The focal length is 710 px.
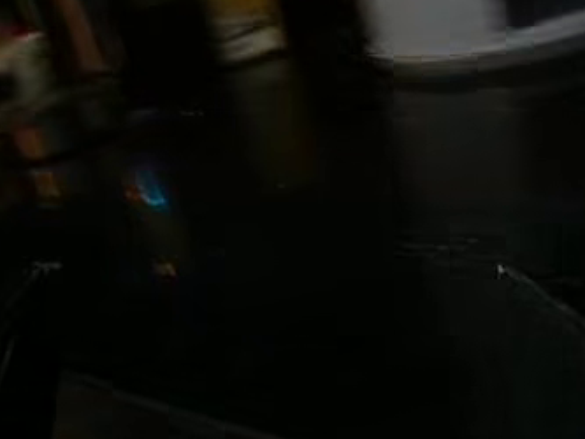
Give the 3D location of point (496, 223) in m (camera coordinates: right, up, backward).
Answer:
(0.070, -0.001, -0.257)

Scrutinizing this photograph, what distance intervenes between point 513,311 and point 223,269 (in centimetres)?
19.0

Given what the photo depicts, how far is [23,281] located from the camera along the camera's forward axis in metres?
0.091

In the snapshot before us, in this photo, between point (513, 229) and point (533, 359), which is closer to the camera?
point (533, 359)

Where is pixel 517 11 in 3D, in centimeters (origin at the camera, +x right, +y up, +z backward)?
(13.6, 12.7, -44.3)

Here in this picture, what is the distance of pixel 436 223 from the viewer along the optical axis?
271mm

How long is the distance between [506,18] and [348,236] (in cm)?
23.3

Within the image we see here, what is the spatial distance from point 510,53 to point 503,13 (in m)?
0.025

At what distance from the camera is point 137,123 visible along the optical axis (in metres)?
0.625

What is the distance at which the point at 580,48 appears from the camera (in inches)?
17.23

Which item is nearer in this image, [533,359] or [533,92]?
[533,359]

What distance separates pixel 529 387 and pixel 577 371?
0.037 ft

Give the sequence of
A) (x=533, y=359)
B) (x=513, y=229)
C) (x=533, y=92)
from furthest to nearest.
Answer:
1. (x=533, y=92)
2. (x=513, y=229)
3. (x=533, y=359)

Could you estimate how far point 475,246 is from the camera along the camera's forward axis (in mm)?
247

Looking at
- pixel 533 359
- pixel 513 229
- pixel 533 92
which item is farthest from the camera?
pixel 533 92

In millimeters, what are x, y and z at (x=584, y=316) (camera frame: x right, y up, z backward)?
(35, -12, -90)

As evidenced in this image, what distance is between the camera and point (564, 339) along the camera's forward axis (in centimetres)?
9.2

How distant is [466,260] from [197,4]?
1.694ft

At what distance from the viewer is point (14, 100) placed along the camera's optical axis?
81.7 cm

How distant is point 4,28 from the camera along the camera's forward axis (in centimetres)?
82.6

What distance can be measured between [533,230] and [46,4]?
523 mm

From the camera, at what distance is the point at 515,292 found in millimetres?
104
